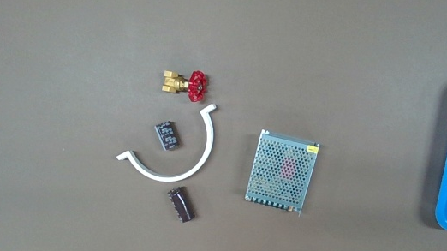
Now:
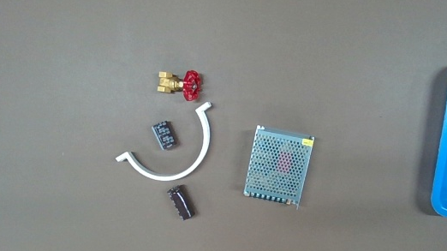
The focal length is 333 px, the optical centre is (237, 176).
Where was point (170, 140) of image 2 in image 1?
[173, 140]
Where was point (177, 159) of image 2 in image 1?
[179, 160]
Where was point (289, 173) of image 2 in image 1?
[293, 180]
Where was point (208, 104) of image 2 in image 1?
[213, 105]
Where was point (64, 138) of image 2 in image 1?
[65, 134]
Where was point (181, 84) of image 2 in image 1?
[186, 84]
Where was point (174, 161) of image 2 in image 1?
[175, 162]
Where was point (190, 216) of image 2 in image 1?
[190, 218]
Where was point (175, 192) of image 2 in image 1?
[176, 193]
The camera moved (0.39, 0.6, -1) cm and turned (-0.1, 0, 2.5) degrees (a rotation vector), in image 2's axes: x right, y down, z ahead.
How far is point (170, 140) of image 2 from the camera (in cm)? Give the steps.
In image 1: (173, 140)
Lens distortion: small
With the camera's turn undone = (173, 140) rotated by (0.1, 0, -2.5) degrees = (171, 142)
Parallax in y = 142 - 140 = 2 px, too small to triangulate
Depth by eye ≈ 58.9 cm
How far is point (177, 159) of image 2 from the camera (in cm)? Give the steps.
In image 1: (179, 160)
Lens distortion: small
With the camera's turn undone = (179, 160) rotated by (0.1, 0, -2.5) degrees = (178, 162)
Parallax in y = 162 - 159 = 3 px, too small to triangulate
Depth by eye ≈ 61.9 cm
